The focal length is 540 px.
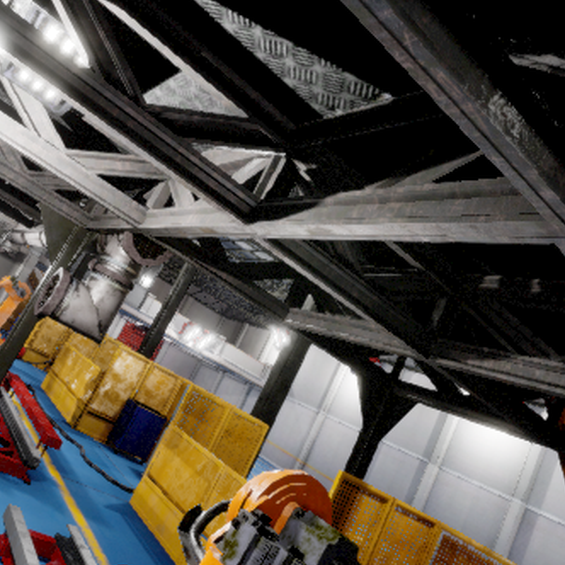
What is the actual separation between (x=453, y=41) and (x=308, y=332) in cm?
516

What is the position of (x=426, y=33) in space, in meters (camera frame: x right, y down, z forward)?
(0.37, -0.66, 1.48)

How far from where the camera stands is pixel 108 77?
2.92 metres

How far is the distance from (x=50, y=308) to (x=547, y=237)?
482cm

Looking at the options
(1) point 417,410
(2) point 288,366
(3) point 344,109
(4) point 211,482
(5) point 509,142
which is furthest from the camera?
(1) point 417,410

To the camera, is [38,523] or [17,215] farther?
[17,215]

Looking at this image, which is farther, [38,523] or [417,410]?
[417,410]

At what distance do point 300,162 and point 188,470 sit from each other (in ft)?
21.8

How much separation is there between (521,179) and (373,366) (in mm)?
5543

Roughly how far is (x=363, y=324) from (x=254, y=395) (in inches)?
1358

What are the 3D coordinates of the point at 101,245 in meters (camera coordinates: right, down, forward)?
(-2.30, -0.46, 6.57)

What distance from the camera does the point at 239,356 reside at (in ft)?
113

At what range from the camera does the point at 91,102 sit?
2872 millimetres

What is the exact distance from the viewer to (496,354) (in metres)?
4.27

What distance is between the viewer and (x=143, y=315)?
3034cm

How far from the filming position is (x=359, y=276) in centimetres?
418

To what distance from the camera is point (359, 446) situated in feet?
23.3

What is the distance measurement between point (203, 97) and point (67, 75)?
127 centimetres

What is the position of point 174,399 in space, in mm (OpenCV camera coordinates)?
(-2866, 2989, 13989)

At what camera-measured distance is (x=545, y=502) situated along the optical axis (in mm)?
23013

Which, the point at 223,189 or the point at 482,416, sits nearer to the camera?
the point at 223,189

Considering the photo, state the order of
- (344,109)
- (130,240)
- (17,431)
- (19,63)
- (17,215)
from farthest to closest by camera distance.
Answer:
(17,215)
(17,431)
(130,240)
(344,109)
(19,63)

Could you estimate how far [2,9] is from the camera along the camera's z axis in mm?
2530
